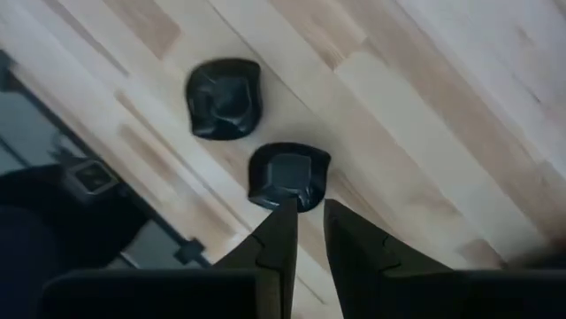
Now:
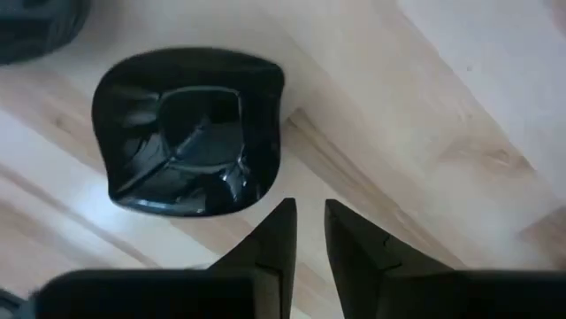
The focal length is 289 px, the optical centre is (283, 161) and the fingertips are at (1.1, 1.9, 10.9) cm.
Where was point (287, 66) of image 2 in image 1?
[333, 153]
